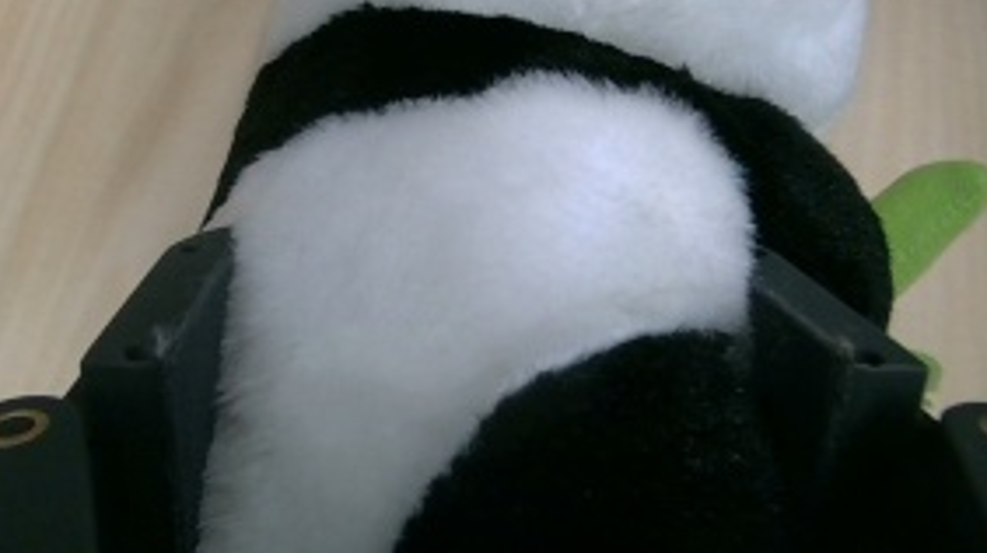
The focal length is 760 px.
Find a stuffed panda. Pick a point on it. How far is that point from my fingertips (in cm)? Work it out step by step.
Where the fingertips would meet: at (460, 277), depth ≈ 11.4 cm
Stuffed panda: at (526, 166), depth ≈ 8.5 cm
Ahead = object depth − fingertip depth = 8.5 − 11.4 = -2.9 cm
Right of the fingertips ≈ 0.5 cm
Down from the fingertips ≈ -1.4 cm
Distance = √(ahead² + right² + down²) = √((-2.9)² + 0.5² + (-1.4)²) = 3.3 cm
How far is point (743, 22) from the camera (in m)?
0.10
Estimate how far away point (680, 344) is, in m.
0.08
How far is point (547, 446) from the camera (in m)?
0.07
